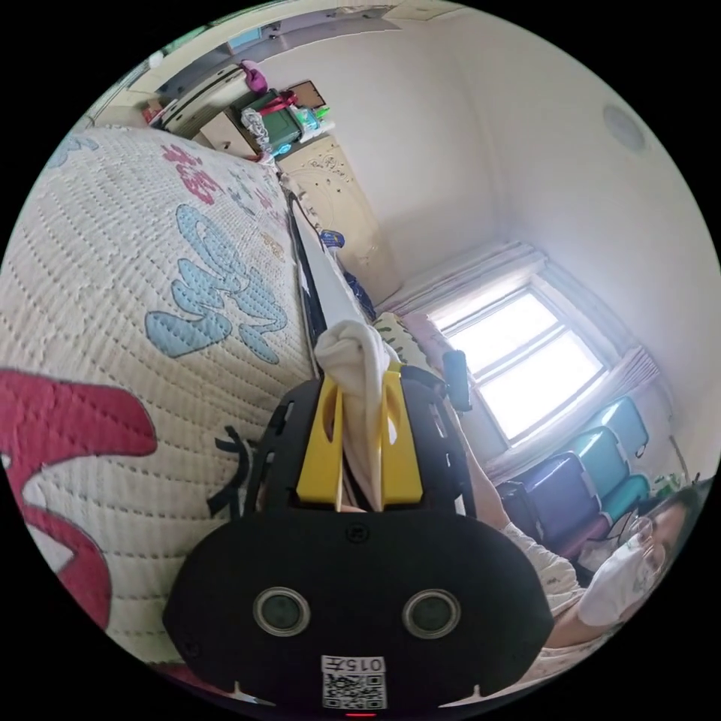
[INFO] Euclidean distance point [426, 273] to point [475, 218] (m): 1.21
[INFO] camera-nearest of point [441, 184] and point [470, 215]: point [441, 184]
[INFO] point [426, 273] distance to camera (m): 2.50
[INFO] point [360, 225] camera distance (m): 2.17
